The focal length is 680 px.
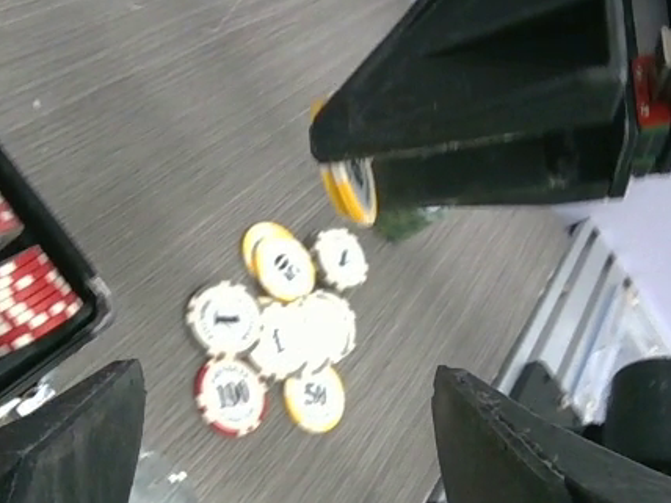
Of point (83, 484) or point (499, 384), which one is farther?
point (499, 384)

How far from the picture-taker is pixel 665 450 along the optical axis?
0.328 meters

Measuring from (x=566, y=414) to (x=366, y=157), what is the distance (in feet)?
1.235

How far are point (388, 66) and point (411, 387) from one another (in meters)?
0.263

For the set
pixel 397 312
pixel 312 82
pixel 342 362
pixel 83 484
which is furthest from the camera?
pixel 312 82

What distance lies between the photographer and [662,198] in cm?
61.9

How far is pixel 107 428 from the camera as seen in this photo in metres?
0.118

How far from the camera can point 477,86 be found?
17.8 centimetres

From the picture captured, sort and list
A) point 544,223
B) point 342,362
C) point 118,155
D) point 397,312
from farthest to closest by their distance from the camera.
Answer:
point 544,223
point 397,312
point 342,362
point 118,155

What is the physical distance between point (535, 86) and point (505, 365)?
351 mm

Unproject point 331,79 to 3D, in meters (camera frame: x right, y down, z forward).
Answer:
(-0.004, -0.117, 0.473)

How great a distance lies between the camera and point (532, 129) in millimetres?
172

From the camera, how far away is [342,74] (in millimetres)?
483

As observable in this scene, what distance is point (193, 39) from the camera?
39.7 centimetres

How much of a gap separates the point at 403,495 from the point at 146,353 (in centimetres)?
17.0

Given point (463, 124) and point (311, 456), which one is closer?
point (463, 124)

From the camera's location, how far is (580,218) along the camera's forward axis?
0.656m

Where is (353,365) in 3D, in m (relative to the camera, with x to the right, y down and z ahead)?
(0.010, 0.066, 0.386)

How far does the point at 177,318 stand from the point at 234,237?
61 millimetres

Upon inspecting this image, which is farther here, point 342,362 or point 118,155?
point 342,362

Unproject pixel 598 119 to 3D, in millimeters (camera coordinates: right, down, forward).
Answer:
(62, -31, 166)

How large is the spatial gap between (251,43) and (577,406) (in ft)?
1.177

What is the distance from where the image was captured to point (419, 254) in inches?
18.35
